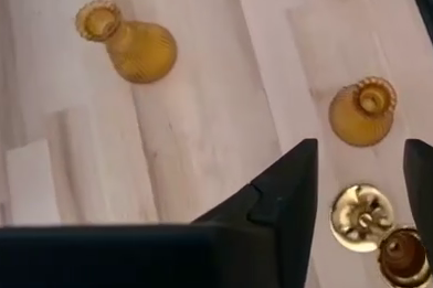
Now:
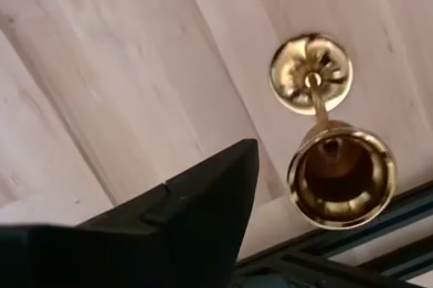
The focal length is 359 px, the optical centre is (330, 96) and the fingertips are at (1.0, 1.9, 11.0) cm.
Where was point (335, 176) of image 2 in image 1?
[401, 267]
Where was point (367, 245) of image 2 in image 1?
out of view
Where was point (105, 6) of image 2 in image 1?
[220, 152]
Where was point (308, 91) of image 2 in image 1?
[362, 230]
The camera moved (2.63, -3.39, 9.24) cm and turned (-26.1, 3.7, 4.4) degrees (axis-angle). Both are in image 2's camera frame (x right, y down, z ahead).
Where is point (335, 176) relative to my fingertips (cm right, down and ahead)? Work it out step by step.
Match in image 1: (401, 267)
Lens distortion: small
With the camera's turn undone = (401, 267) rotated by (26.1, -3.7, -4.4) degrees = (377, 87)
Disparity in y = 87 - 176 = -89 px
Pixels from centre = 87 - 96 = -9 px
Depth = (focal length × move down - pixels from centre × move ahead) / disparity = (359 × (-3.39) - (-9) × 9.24) / (-89) = (-1217.01 - (-83.16)) / (-89) = -1133.85 / (-89) = 12.7 cm
Right of the camera = (x - centre x) × depth / focal length = (335 - 330) × 12.7 / 359 = 0.2 cm
Down from the camera = (y - centre y) × depth / focal length = (176 - 96) × 12.7 / 359 = 2.8 cm
Offset = (right, down, depth) - fingertips = (0.2, 2.8, 12.7) - (1.0, 1.9, 11.0) = (-0.8, 0.9, 1.7) cm
Between the fingers? maybe
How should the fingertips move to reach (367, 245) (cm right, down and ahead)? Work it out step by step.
Match in image 1: out of view, so can't triangulate
Depth ≈ 32.5 cm
Right of the camera = (x - centre x) × depth / focal length = (367 - 330) × 32.5 / 359 = 3.3 cm
Down from the camera = (y - centre y) × depth / focal length = (245 - 96) × 32.5 / 359 = 13.5 cm
Offset = (right, down, depth) - fingertips = (3.3, 13.5, 32.5) - (1.0, 1.9, 11.0) = (2.3, 11.6, 21.5) cm
Between the fingers? no
